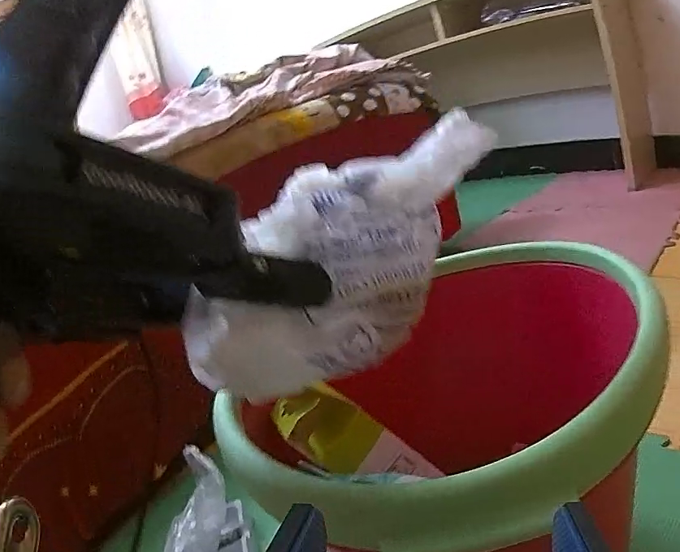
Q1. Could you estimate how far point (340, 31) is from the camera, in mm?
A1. 2245mm

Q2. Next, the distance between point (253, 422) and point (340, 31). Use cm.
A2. 234.6cm

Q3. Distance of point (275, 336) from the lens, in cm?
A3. 18.8cm

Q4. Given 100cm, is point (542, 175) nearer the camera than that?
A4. no

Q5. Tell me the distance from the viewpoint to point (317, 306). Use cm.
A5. 19.4cm

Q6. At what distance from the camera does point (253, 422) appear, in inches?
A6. 11.1in

